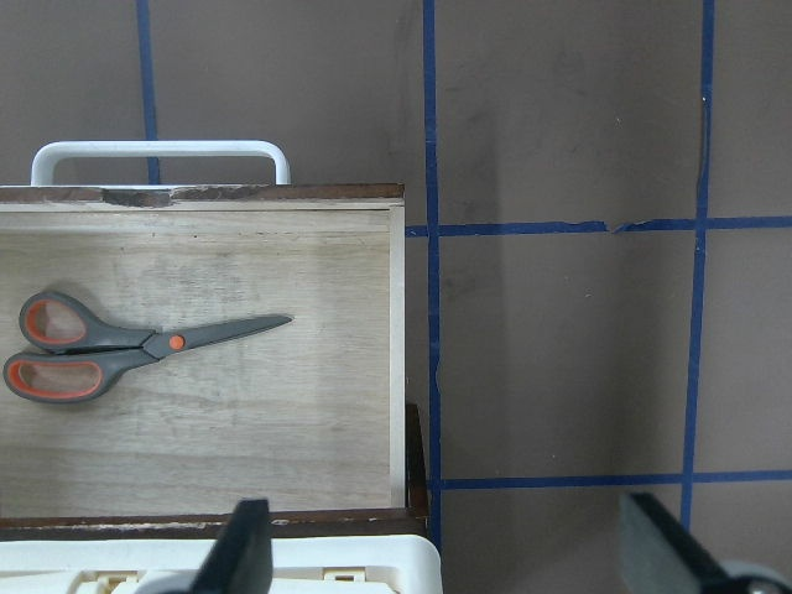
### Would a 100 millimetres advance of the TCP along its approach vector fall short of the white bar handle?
Yes

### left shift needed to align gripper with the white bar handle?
Yes

